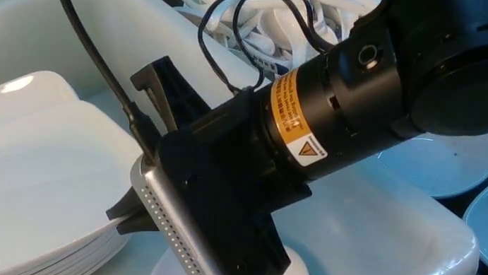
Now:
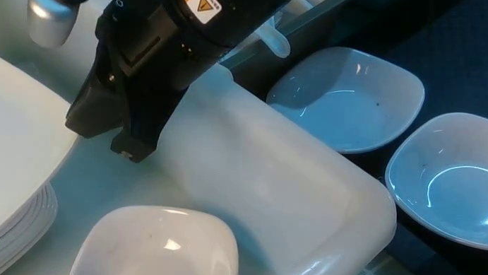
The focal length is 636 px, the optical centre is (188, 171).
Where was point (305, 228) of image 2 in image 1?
[381, 264]
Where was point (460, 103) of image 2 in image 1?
out of view
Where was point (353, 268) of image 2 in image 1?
out of view
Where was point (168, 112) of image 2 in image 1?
moved
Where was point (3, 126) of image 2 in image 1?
[92, 144]
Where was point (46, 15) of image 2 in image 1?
moved
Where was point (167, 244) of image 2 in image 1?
hidden
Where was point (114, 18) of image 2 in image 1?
moved
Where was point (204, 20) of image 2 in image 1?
moved
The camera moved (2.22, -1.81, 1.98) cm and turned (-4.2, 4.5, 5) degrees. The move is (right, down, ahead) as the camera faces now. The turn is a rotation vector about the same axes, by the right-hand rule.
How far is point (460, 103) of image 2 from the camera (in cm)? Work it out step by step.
Match in image 1: out of view, so can't triangulate
Depth by eye ≈ 60.5 cm
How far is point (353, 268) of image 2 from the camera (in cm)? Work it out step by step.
Match in image 1: out of view, so can't triangulate
Depth by eye ≈ 35.5 cm
